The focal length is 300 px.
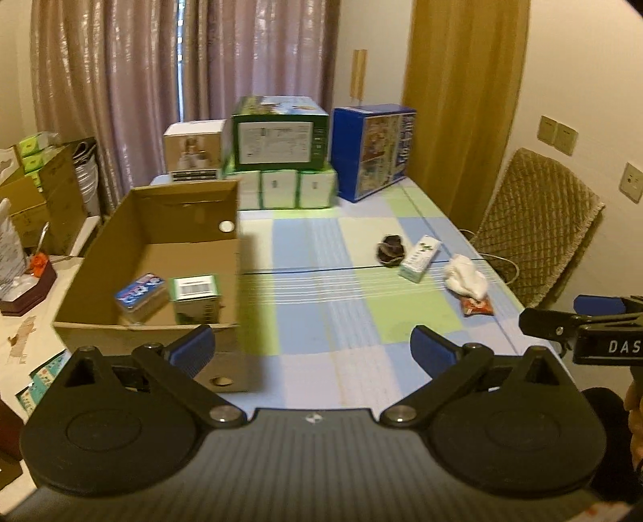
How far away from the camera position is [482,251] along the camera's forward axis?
41.70 inches

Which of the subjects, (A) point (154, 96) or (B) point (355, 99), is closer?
(B) point (355, 99)

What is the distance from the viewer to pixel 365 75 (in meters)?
1.03

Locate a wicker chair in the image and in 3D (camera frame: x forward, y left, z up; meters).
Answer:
[535,224], at (0.802, -0.742, 0.102)

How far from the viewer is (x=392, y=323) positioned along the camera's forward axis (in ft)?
1.46

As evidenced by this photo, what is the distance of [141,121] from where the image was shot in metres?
1.36

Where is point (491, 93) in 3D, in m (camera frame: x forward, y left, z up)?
(0.816, -0.630, 0.574)

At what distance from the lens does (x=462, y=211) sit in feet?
3.65

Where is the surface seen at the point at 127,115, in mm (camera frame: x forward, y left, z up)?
(1299, 1023, 771)

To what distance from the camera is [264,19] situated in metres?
1.15

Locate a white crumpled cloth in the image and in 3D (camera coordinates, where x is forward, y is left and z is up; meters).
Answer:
(466, 276), at (0.476, -0.267, -0.038)

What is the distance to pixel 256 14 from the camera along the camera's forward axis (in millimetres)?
1132

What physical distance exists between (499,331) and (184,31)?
5.627 feet

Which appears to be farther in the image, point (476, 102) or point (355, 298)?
point (476, 102)

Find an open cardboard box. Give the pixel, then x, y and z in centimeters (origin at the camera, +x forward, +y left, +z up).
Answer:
(119, 224), at (42.8, 32.4, 5.1)

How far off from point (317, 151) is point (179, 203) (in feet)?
1.02

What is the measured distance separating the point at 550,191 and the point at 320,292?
838mm

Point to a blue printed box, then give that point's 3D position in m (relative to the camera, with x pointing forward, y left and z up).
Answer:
(374, 151), at (0.705, -0.151, 0.256)

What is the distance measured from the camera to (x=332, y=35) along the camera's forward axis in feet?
4.18

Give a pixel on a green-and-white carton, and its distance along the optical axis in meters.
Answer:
(197, 299), 0.304 meters

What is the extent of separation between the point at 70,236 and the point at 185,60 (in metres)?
1.01

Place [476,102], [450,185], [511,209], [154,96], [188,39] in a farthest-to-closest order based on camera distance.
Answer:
1. [154,96]
2. [188,39]
3. [450,185]
4. [511,209]
5. [476,102]

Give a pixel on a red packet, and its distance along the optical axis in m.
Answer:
(477, 308), 0.454 m
